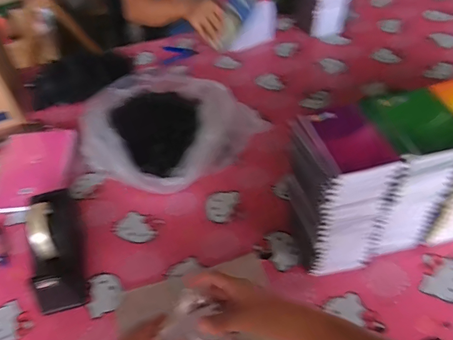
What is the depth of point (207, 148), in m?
0.84
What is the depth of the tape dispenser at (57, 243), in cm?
68.8
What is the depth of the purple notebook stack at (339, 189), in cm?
61.3
